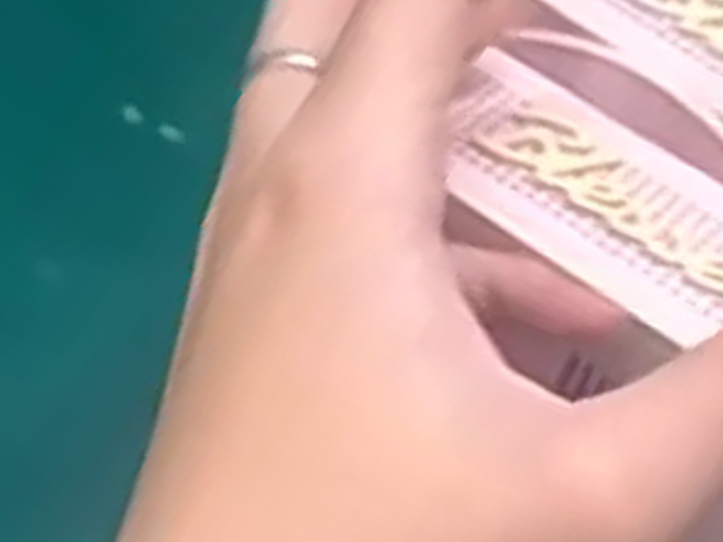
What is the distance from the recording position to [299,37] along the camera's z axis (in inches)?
10.59

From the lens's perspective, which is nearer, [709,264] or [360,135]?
[360,135]

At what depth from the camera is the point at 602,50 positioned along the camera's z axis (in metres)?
0.323

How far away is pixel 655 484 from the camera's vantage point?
0.686 feet

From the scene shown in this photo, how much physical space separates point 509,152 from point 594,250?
0.025 metres

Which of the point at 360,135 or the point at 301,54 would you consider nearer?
the point at 360,135

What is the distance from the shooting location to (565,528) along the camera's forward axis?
207 mm

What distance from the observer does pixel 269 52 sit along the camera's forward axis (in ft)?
0.880

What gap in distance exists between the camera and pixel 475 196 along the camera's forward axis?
0.296 m

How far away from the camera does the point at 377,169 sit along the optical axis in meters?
0.234

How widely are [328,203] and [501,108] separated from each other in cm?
8.8

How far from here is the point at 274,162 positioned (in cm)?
23.7

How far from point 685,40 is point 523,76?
0.035 meters

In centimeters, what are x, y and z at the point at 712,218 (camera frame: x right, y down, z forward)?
(6.1, -0.9, 29.9)

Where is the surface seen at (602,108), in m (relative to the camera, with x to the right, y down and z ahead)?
(0.045, -0.030, 0.316)

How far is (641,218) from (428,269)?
78 millimetres

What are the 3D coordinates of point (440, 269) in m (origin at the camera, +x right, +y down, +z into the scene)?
(0.011, 0.000, 0.231)

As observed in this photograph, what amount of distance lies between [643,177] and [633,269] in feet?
0.071

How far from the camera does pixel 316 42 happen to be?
270 millimetres

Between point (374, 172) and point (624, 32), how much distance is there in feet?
0.366
